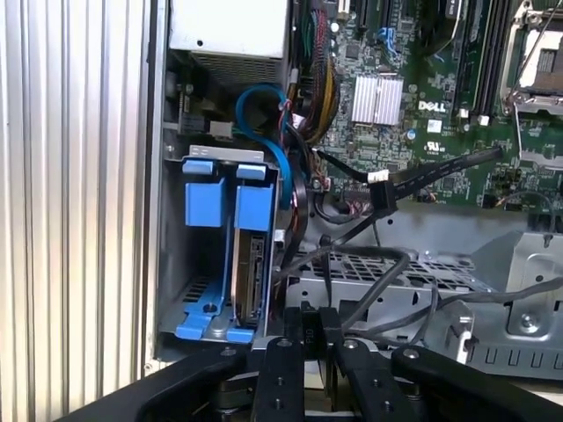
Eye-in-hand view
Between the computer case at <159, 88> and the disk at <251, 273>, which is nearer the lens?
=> the computer case
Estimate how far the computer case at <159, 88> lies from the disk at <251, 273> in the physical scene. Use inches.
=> 4.7 inches
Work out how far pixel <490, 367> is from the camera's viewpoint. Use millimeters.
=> 283 millimeters
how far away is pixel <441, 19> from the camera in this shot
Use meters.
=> 0.256 meters
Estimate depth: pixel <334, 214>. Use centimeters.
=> 35.1 centimeters
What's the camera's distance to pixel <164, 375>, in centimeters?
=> 9.4 centimeters
